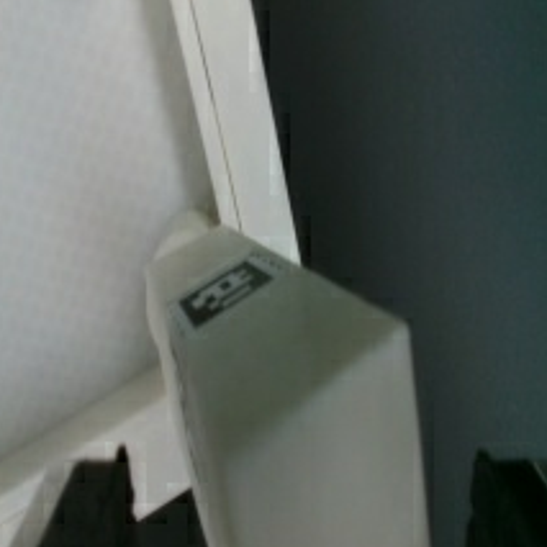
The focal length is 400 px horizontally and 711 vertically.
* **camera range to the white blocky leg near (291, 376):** 7.0 cm.
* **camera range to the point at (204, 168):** 18.6 cm.
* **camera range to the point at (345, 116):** 19.1 cm.
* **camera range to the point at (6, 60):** 17.0 cm.
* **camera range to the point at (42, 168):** 17.8 cm.
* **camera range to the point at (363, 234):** 20.1 cm.
